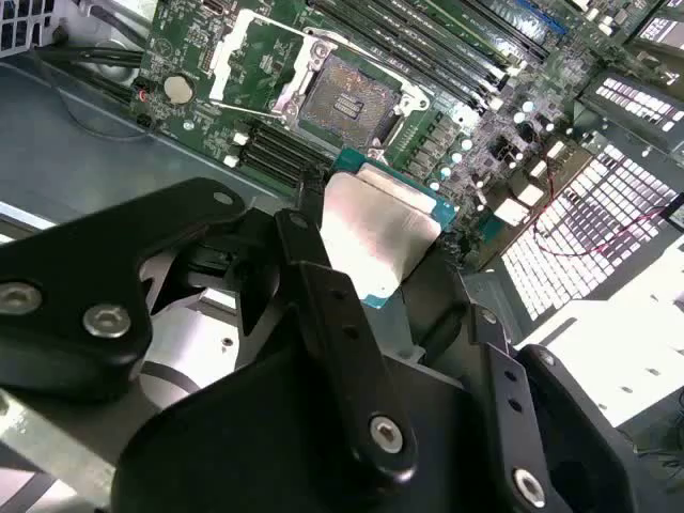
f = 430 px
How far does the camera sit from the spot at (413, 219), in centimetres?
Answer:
I'd estimate 14.4 cm.
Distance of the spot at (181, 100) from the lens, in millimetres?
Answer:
Close to 309 mm.
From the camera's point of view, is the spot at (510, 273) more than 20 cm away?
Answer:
yep
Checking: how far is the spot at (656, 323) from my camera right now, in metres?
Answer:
About 0.470 m.
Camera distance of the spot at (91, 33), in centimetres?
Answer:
Roughly 30.5 cm.
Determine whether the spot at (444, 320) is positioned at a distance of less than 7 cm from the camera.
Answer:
nope
